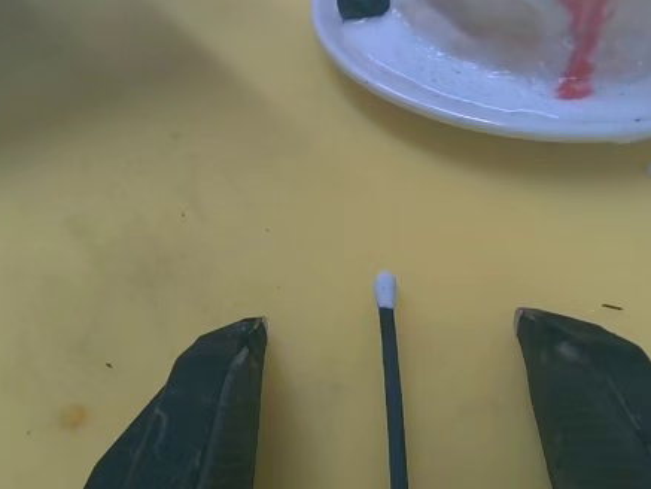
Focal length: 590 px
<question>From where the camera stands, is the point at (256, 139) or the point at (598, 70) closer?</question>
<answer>point at (598, 70)</answer>
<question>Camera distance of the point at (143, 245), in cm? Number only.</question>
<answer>12.5</answer>
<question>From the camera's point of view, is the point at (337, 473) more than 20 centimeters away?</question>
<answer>no</answer>
